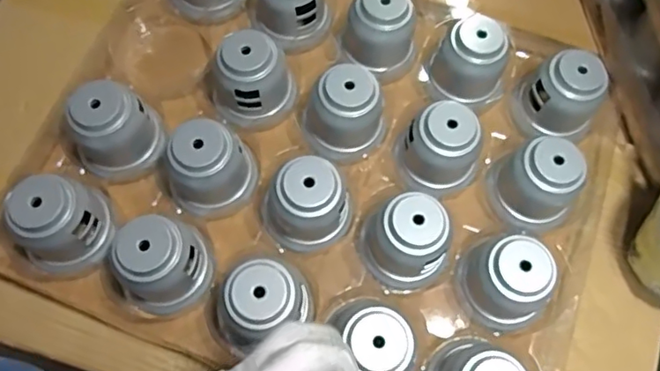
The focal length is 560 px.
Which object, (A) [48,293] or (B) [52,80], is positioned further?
(B) [52,80]

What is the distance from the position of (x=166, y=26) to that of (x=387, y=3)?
26.3cm

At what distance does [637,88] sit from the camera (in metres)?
0.62

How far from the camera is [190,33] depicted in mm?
655

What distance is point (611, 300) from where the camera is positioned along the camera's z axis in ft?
1.82

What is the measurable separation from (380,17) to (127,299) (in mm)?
379

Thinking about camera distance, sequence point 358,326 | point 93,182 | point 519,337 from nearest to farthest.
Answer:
point 358,326 < point 519,337 < point 93,182

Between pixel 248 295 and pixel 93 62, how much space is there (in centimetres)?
34.8

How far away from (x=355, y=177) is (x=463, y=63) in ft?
0.54

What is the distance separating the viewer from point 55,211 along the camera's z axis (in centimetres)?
49.6

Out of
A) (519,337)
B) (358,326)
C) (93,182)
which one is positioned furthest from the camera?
(93,182)

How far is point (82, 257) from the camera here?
1.782 ft

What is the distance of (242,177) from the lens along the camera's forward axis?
572 millimetres

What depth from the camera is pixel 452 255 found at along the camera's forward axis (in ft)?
1.79

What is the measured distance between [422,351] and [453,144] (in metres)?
0.20

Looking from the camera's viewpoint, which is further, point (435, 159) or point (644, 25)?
point (644, 25)

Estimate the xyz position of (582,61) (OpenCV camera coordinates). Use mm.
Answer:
(251, -124, 553)

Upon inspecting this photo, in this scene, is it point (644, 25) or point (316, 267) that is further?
point (644, 25)

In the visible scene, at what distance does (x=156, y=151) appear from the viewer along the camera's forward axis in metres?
0.58

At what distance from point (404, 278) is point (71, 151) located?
0.38m

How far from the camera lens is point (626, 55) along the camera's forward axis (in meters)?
0.63

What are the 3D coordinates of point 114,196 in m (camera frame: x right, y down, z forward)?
(-0.225, 0.012, 0.590)

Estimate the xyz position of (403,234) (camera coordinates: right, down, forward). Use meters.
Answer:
(0.064, 0.043, 0.488)
